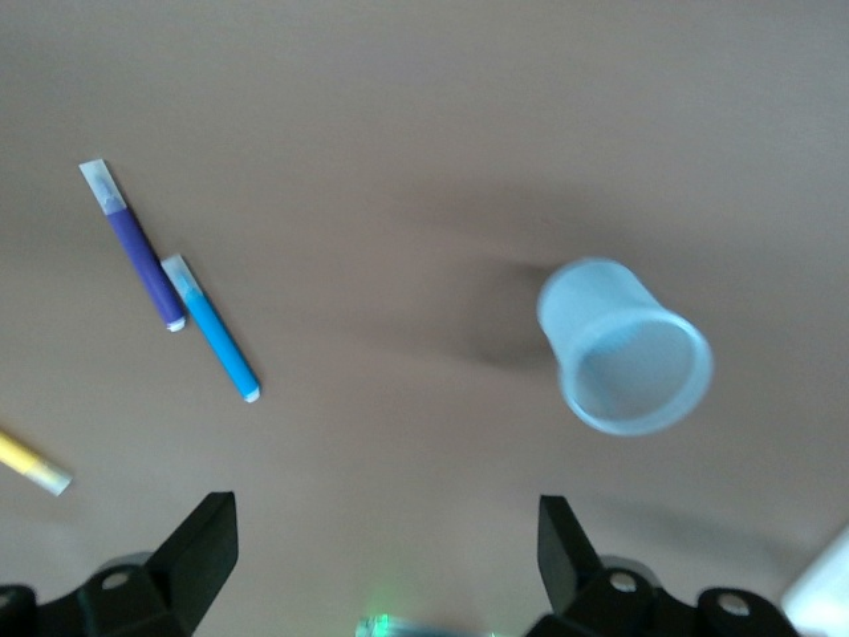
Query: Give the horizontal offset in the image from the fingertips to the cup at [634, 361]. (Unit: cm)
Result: Roughly 17 cm right.
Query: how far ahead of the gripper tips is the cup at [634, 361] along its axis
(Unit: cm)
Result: About 22 cm.
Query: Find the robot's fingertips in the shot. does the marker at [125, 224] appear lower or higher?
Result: The marker at [125, 224] is higher in the shot.
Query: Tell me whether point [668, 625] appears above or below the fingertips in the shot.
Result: In the shot, point [668, 625] is below the fingertips.
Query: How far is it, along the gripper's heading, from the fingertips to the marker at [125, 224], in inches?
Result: About 8 in.
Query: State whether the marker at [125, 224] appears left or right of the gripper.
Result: The marker at [125, 224]? left.
